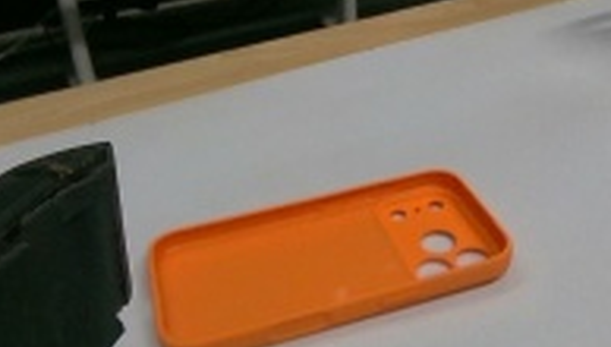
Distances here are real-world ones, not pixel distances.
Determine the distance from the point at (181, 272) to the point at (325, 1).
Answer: 2079 mm
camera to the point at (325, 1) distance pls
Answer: 2295 mm
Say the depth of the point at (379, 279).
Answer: 301 mm
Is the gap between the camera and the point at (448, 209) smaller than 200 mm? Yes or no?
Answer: no
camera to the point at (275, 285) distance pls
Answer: 303 mm
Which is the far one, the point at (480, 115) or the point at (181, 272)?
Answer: the point at (480, 115)
